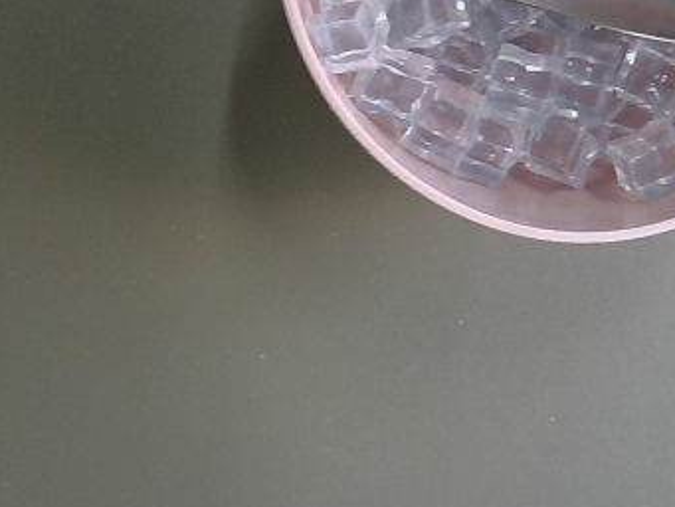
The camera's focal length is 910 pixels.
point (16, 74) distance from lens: 36.5 centimetres
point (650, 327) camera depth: 38.8 centimetres
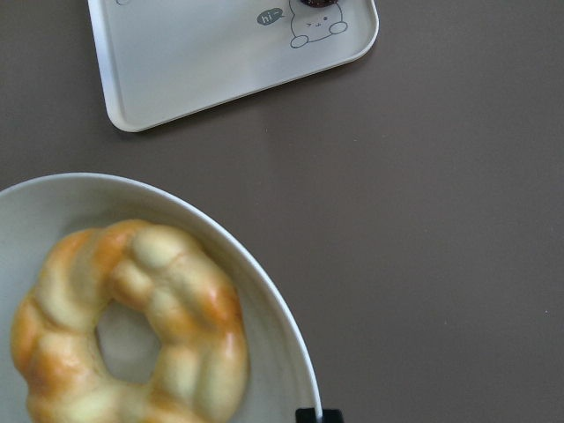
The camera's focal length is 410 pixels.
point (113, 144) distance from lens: 47.1 centimetres
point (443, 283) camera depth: 37.2 centimetres
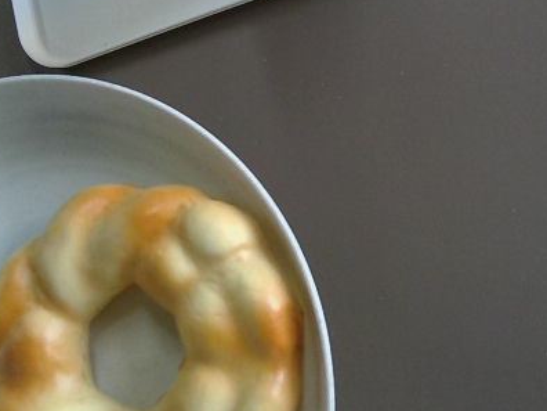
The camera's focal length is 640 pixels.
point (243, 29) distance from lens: 43.5 centimetres
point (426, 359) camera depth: 39.5 centimetres
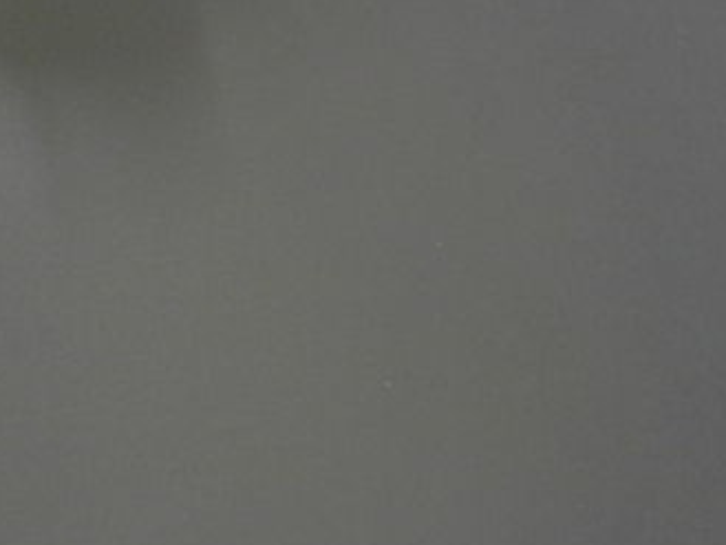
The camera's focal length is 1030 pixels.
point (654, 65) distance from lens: 44.4 centimetres
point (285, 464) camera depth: 44.3 centimetres
